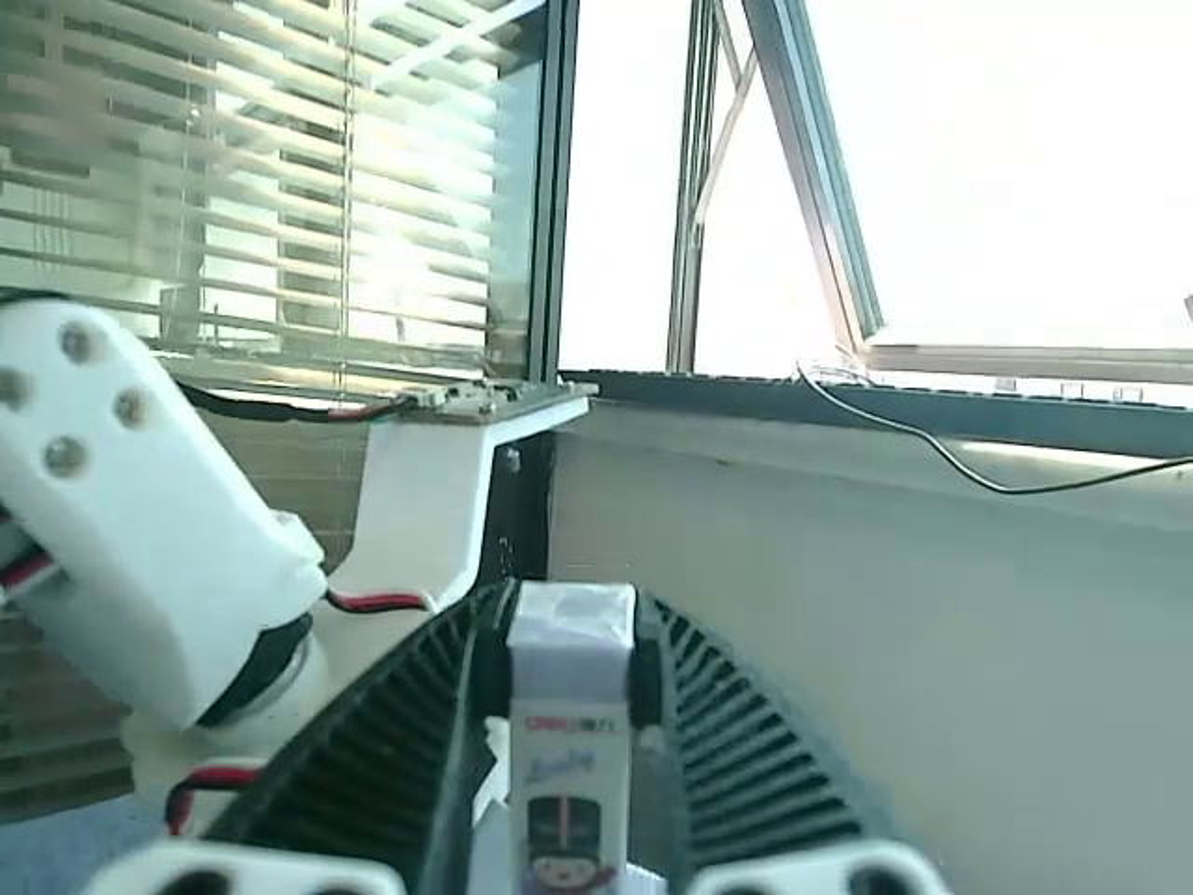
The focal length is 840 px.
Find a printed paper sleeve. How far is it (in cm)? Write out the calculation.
Pixel: (569, 718)
Endpoints: (511, 797), (627, 799)
Span in pixels = sqrt((627 - 511)**2 + (799 - 797)**2) = 116 px
Real span ~ 1.7 cm
Depth = focal length * real span / span in pixels = 840 * 1.7 / 116 = 12.3 cm
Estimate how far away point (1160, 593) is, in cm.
40.1
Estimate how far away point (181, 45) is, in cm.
57.4
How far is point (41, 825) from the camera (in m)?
0.521
